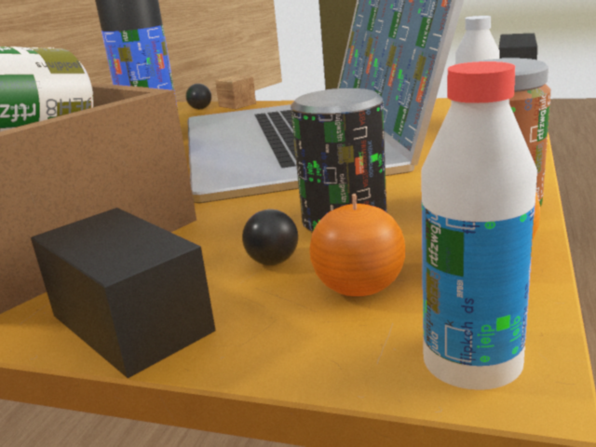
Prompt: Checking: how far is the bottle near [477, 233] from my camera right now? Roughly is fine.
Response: 28 cm

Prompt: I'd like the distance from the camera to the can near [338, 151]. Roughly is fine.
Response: 46 cm

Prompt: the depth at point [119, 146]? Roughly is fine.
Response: 48 cm

